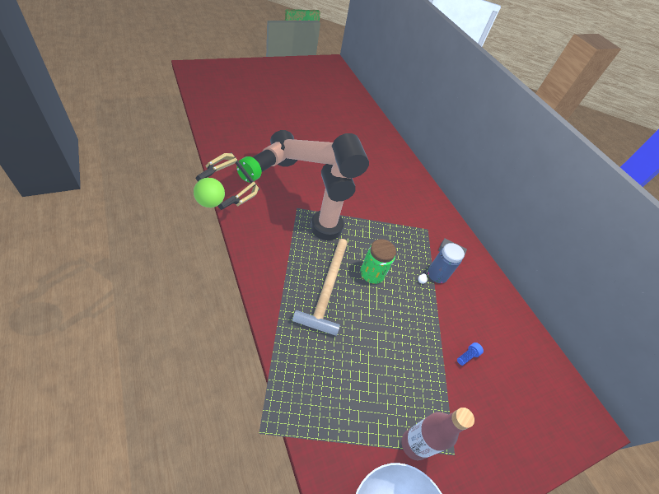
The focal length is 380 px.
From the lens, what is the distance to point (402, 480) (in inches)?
28.09

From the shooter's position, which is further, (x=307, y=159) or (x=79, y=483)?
(x=79, y=483)

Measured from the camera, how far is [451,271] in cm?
98.3

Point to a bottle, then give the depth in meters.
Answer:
(436, 433), 0.646 meters

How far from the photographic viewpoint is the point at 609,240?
2.664ft

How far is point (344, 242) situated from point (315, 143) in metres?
0.275

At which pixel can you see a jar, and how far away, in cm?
(446, 263), 96.2 cm

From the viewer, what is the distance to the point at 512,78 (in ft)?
3.112

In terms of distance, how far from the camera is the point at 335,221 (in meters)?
1.030

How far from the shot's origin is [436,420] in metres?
0.653

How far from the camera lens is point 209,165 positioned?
2.912ft

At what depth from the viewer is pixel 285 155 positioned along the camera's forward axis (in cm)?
104.8

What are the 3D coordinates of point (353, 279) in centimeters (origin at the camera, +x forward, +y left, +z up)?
(99.8, -6.4, -8.6)

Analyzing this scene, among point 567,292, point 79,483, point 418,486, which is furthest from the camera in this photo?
point 79,483

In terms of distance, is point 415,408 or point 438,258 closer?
point 415,408

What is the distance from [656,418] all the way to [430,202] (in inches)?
29.88

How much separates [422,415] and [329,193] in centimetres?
54.4

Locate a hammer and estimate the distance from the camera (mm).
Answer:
(324, 297), 922 mm

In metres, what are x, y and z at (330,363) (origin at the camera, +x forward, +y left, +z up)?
(0.851, -0.003, -0.264)

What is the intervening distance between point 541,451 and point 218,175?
3.558 feet
